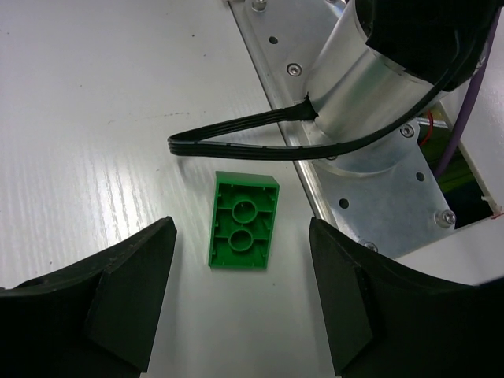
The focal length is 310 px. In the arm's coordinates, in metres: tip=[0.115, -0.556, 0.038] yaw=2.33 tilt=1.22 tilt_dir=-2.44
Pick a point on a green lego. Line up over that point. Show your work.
Green lego: at (242, 221)
Spot straight below the gripper: (238, 232)
Gap right in the image: about 0.001 m
Gap up in the image: about 0.006 m
Image right, in the arm's axes = (cos(yaw), sin(yaw)) = (cos(2.33), sin(2.33)) = (-0.688, 0.725)
Image up, in the arm's axes = (-sin(yaw), cos(yaw)) = (-0.725, -0.688)
Move = gap right * image right + gap up * image up = 0.001 * (-0.688, 0.725) + 0.006 * (-0.725, -0.688) = (-0.005, -0.003) m
New position = tip + move = (0.115, -0.556) + (-0.005, -0.003) = (0.110, -0.559) m
Distance to move = sqrt((-0.005)^2 + (-0.003)^2) = 0.006 m
Lined up already (within 0.02 m)? 0.006 < 0.02, so yes
